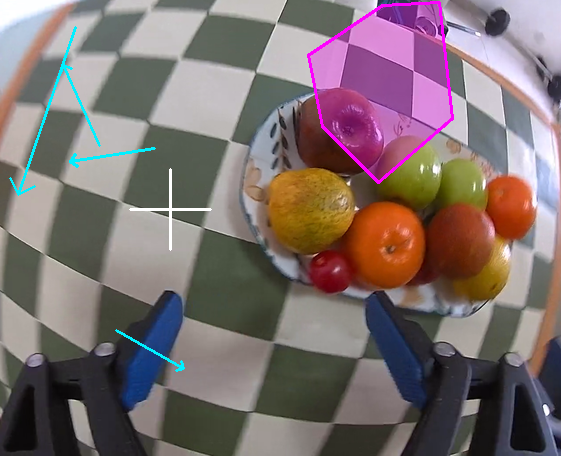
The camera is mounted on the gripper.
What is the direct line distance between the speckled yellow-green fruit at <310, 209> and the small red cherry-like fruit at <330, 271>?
4.4 cm

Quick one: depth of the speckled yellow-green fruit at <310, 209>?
15.9 cm

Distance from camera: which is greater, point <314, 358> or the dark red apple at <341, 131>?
point <314, 358>

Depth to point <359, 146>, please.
16.8 cm

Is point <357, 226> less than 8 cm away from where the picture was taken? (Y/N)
N

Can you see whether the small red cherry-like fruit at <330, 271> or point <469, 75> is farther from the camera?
point <469, 75>

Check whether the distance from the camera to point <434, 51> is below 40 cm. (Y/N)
Y

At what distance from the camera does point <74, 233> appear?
20.2 cm

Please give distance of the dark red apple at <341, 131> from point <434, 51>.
24.2 cm

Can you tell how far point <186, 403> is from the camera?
20.3 cm

